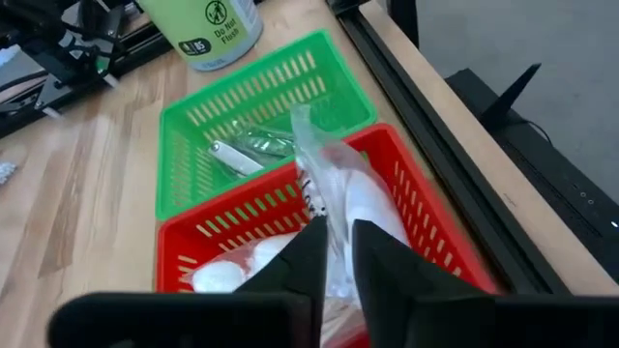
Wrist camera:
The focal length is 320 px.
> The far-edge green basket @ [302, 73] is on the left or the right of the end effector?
Left
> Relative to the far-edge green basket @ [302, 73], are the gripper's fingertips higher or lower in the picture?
Lower
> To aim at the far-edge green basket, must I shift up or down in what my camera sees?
Up
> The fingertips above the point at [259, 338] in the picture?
Yep
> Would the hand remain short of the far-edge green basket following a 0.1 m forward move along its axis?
Yep
